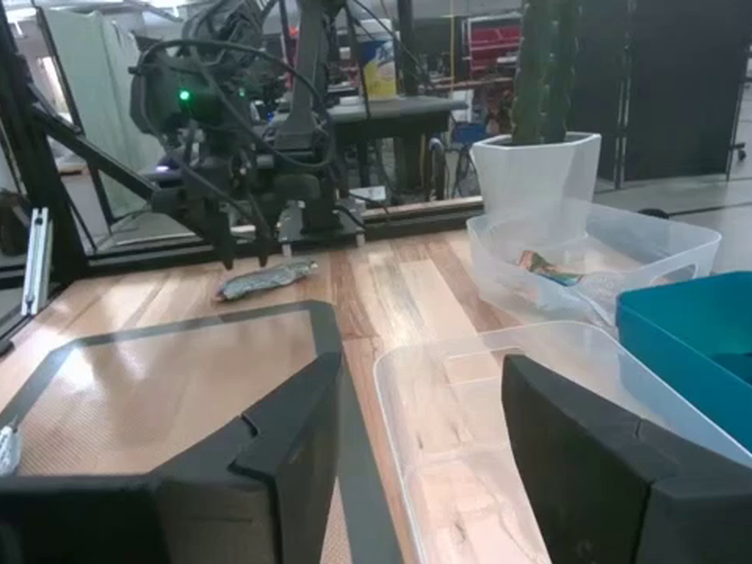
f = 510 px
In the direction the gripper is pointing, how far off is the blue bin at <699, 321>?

265 mm

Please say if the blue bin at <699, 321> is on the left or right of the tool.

Right

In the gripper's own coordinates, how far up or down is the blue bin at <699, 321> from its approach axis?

Down 111 mm

